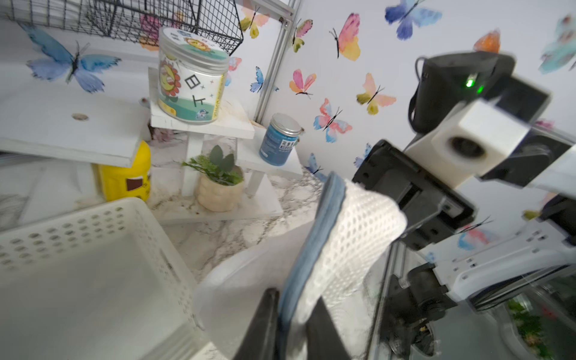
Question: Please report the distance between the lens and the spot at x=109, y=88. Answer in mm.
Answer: About 457 mm.

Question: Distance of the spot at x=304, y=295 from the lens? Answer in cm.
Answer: Looks like 7.3 cm.

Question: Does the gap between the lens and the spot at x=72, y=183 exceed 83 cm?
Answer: No.

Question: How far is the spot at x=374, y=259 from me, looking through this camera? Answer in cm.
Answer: The depth is 9.7 cm.

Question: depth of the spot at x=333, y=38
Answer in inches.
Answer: 25.9 in, roughly.

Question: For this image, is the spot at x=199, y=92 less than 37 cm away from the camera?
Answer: Yes.

